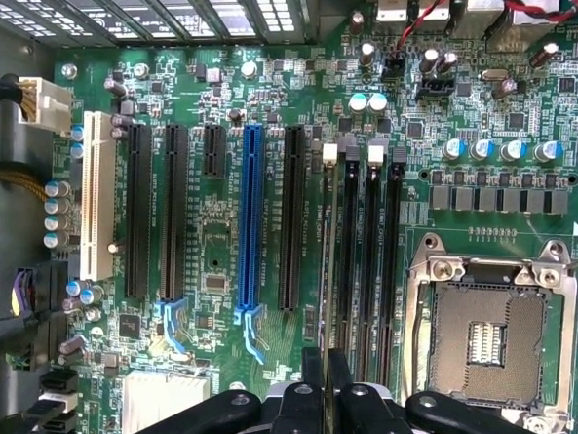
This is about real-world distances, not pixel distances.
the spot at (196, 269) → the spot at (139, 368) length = 2.5 inches.
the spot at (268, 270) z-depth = 7.8 inches.
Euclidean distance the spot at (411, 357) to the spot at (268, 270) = 3.2 inches.
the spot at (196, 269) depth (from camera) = 8.0 inches.
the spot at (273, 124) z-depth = 7.7 inches.
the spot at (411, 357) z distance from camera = 7.3 inches.
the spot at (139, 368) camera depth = 8.2 inches.
